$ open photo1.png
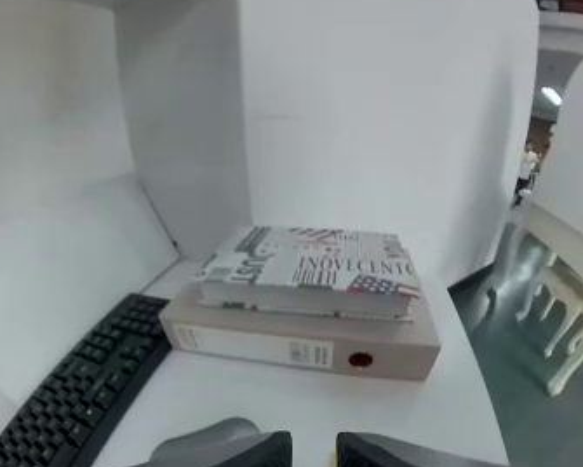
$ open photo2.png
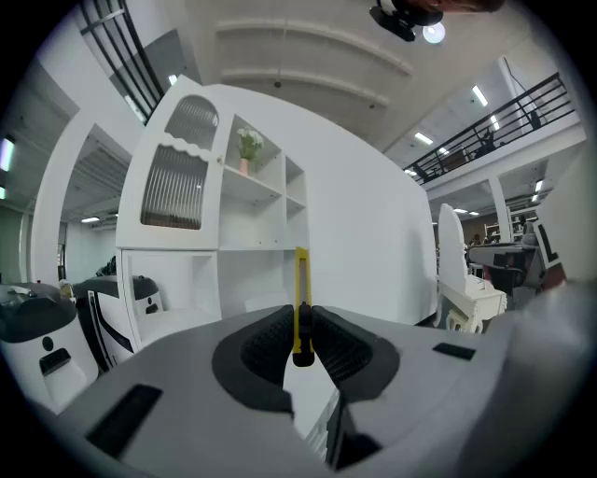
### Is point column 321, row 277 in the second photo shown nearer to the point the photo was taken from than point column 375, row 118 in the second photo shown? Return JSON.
{"estimate": true}

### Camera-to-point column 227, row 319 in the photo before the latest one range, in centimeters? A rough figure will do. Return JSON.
{"estimate_cm": 27}

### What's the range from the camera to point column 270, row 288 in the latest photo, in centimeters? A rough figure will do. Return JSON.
{"estimate_cm": 110}

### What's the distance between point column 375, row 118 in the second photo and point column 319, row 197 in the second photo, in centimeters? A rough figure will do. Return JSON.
{"estimate_cm": 488}

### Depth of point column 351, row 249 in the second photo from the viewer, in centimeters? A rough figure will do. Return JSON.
{"estimate_cm": 133}

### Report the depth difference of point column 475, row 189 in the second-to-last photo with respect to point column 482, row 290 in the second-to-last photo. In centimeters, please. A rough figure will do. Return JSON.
{"estimate_cm": -35}

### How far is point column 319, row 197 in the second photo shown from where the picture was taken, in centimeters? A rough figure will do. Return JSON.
{"estimate_cm": 131}

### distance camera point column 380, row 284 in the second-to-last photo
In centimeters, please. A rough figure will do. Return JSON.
{"estimate_cm": 26}

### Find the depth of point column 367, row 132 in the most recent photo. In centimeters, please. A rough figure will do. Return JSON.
{"estimate_cm": 407}

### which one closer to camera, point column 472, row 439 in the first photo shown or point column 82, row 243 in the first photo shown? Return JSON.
{"estimate": "point column 472, row 439 in the first photo shown"}

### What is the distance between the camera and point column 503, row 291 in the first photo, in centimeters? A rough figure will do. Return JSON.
{"estimate_cm": 163}

